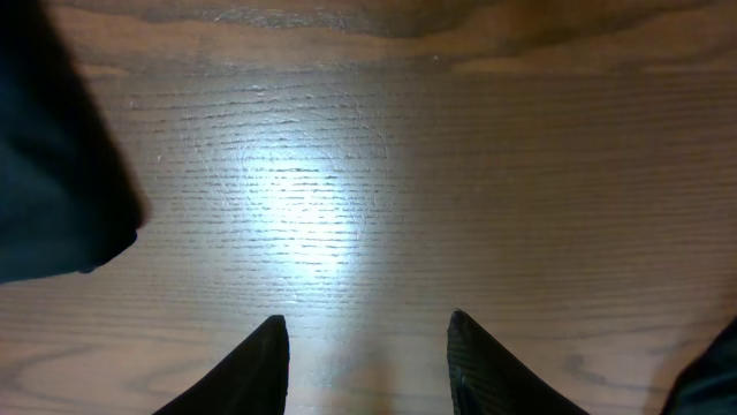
The TCP must translate sideways to align with the dark fabric at (70, 209), by 136 mm to the left.
The distance from the camera to the dark fabric at (70, 209) is 171 mm.
